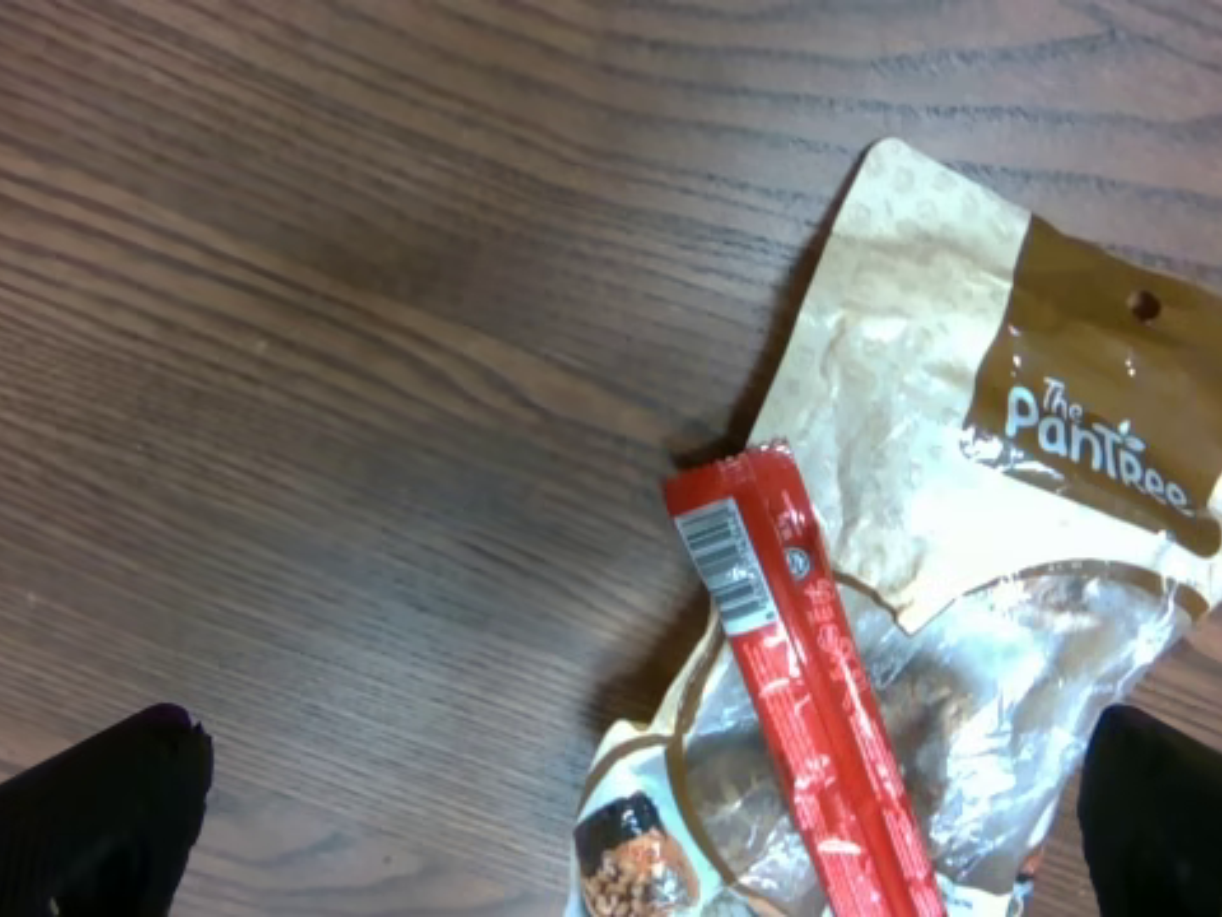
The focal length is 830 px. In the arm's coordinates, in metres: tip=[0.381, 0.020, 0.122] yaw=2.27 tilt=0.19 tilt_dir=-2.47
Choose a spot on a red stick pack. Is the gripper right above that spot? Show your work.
Red stick pack: pixel (742, 510)
Spot straight below the gripper: (624, 462)
Error right in the image ~ 0.028 m
Error up in the image ~ -0.007 m
Image right, in the arm's axes = (cos(yaw), sin(yaw)) = (cos(2.27), sin(2.27)) = (-0.644, 0.765)
Image up, in the arm's axes = (-sin(yaw), cos(yaw)) = (-0.765, -0.644)
Move = error right * image right + error up * image up = 0.028 * (-0.644, 0.765) + (-0.007) * (-0.765, -0.644) = (-0.013, 0.026) m
Target = tip + move = (0.381, 0.020) + (-0.013, 0.026) = (0.368, 0.046) m
Length of the move = sqrt((-0.013)**2 + 0.026**2) = 0.029 m
Lined up (within 0.02 m)? 0.029 >= 0.02, so no
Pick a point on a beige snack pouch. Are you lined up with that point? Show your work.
Beige snack pouch: pixel (1080, 447)
Spot straight below the gripper: (624, 462)
Error right in the image ~ 0.106 m
Error up in the image ~ 0.011 m
Image right, in the arm's axes = (cos(yaw), sin(yaw)) = (cos(2.27), sin(2.27)) = (-0.644, 0.765)
Image up, in the arm's axes = (-sin(yaw), cos(yaw)) = (-0.765, -0.644)
Move = error right * image right + error up * image up = 0.106 * (-0.644, 0.765) + 0.011 * (-0.765, -0.644) = (-0.077, 0.074) m
Target = tip + move = (0.381, 0.020) + (-0.077, 0.074) = (0.304, 0.094) m
Length of the move = sqrt((-0.077)**2 + 0.074**2) = 0.107 m
Lined up (within 0.02 m)? 0.107 >= 0.02, so no
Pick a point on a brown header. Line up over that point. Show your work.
Brown header: pixel (1116, 373)
Spot straight below the gripper: (624, 462)
Error right in the image ~ 0.115 m
Error up in the image ~ 0.028 m
Image right, in the arm's axes = (cos(yaw), sin(yaw)) = (cos(2.27), sin(2.27)) = (-0.644, 0.765)
Image up, in the arm's axes = (-sin(yaw), cos(yaw)) = (-0.765, -0.644)
Move = error right * image right + error up * image up = 0.115 * (-0.644, 0.765) + 0.028 * (-0.765, -0.644) = (-0.095, 0.070) m
Target = tip + move = (0.381, 0.020) + (-0.095, 0.070) = (0.286, 0.090) m
Length of the move = sqrt((-0.095)**2 + 0.070**2) = 0.118 m
Lined up before the move (within 0.02 m)? 0.118 >= 0.02, so no
